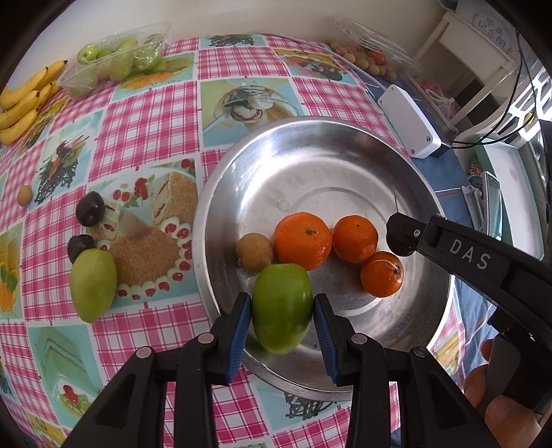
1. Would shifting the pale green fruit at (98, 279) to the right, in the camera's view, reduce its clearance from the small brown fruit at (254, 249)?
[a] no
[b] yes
[b]
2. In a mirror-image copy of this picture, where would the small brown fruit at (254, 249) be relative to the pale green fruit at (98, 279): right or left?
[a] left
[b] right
[a]
